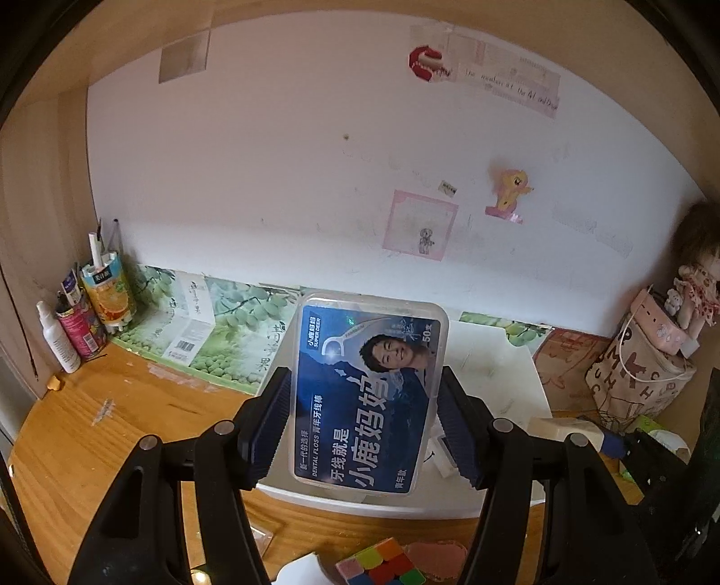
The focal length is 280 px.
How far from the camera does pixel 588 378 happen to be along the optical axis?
1.233ft

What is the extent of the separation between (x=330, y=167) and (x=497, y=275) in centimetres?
23.2

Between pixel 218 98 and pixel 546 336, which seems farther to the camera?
pixel 546 336

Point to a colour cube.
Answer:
[383, 563]

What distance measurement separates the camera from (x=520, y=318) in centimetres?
34.3

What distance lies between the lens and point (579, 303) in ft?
1.040

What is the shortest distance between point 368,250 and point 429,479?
0.272 metres

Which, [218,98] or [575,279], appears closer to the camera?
[218,98]

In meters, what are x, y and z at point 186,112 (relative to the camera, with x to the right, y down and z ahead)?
(-0.211, -0.227, 0.224)

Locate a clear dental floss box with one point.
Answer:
[367, 360]

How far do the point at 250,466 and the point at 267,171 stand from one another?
0.290 m

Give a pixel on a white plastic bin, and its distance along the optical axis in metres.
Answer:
(500, 365), 0.373 metres

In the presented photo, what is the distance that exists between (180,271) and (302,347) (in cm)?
36.7

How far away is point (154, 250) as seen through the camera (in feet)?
1.123

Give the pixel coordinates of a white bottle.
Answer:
[59,340]

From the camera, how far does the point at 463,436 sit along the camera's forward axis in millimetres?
75

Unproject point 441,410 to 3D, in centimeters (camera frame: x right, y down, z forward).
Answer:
(3.1, 4.2, 9.8)

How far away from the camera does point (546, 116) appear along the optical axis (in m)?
0.193

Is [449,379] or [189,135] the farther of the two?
[189,135]

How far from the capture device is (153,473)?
0.153 ft

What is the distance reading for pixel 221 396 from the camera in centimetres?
31.2
